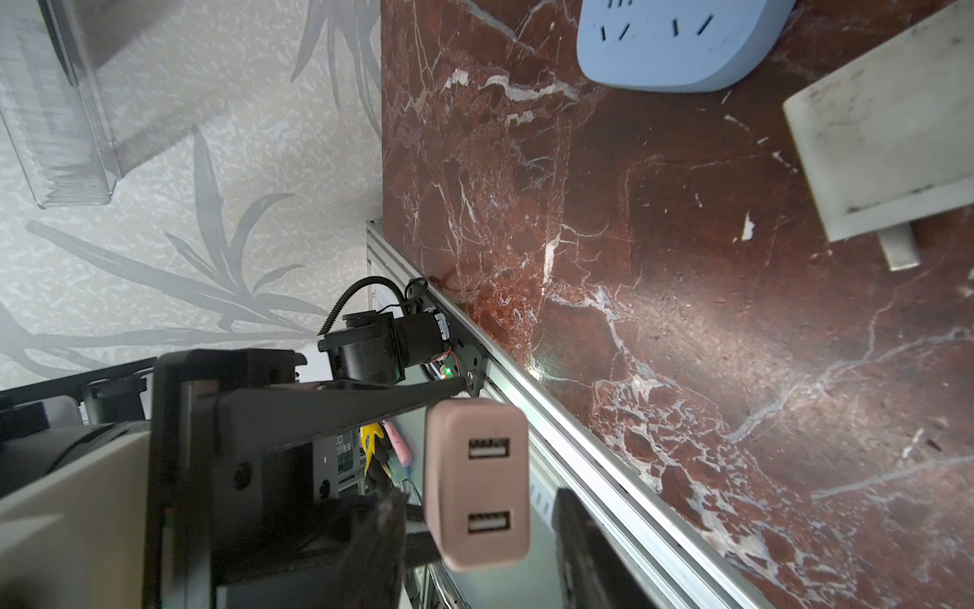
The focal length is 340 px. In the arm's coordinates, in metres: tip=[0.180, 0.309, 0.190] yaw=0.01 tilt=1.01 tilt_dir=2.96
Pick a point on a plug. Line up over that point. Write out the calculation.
Plug: at (477, 485)
Where the gripper would land: (470, 503)
Gap right in the picture ≈ -0.001 m
Gap up in the picture ≈ 0.004 m
Picture right, in the arm's axes = (cos(yaw), sin(yaw)) = (cos(0.01), sin(0.01)) = (1.000, 0.010)
Picture up, in the arm's axes = (-sin(yaw), cos(yaw)) = (-0.010, 1.000)
Move = gap right * picture right + gap up * picture up = -0.001 * (1.000, 0.010) + 0.004 * (-0.010, 1.000) = (-0.001, 0.004) m
New position = tip + move = (0.180, 0.309) + (-0.001, 0.004) = (0.179, 0.313) m
Distance to move = sqrt((-0.001)^2 + 0.004^2) = 0.004 m
Lined up to begin with (within 0.02 m)? 0.004 < 0.02, so yes
